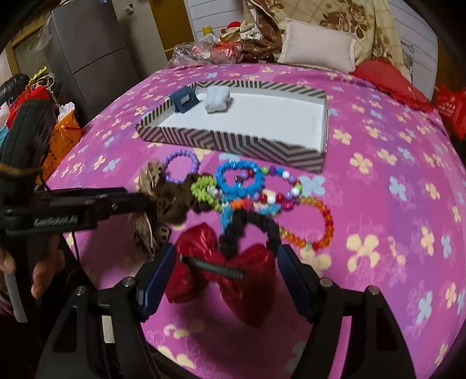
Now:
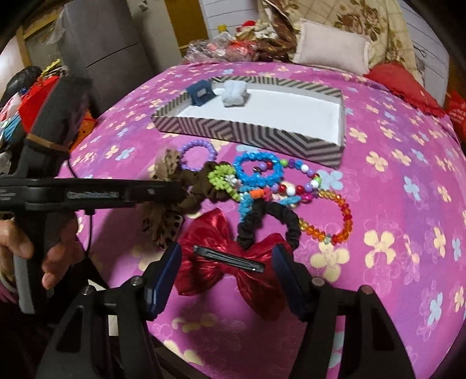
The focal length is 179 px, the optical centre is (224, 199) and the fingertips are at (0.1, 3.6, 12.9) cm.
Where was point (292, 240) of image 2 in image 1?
[273, 248]
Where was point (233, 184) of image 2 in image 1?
[214, 195]
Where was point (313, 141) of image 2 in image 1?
[294, 148]
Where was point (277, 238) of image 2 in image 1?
[258, 246]
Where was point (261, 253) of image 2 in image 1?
[243, 262]
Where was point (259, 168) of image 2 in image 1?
[240, 177]
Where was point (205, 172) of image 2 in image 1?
[188, 184]
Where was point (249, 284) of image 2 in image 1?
[232, 292]
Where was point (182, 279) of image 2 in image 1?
[171, 287]
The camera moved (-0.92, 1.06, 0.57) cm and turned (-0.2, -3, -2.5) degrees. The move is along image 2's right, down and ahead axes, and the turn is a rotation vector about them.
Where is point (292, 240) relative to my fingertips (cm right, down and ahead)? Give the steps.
In image 1: (273, 248)
Lens distortion: too large to triangulate
Depth ≈ 14.1 cm
Right of the camera ≈ 5.7 cm
Down from the camera ≈ 3.5 cm
Offset = (right, down, depth) - fingertips = (5.7, 3.5, 14.1) - (0.1, 3.6, 12.9) = (5.6, -0.1, 1.2) cm
Would closing now pinch that exact spot? no
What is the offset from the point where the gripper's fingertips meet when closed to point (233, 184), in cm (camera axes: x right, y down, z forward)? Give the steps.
In image 1: (214, 195)
Lens distortion: too large to triangulate
Depth ≈ 17.8 cm
Right of the camera = (x - centre x) · depth / focal length = (233 - 224) · 17.8 / 179 = 0.9 cm
Down from the camera = (y - centre y) · depth / focal length = (184 - 199) · 17.8 / 179 = -1.5 cm
Offset = (right, down, depth) - fingertips = (0.9, -1.5, 17.8) - (0.1, 3.6, 12.9) = (0.8, -5.1, 4.9) cm
Would closing now pinch that exact spot? no
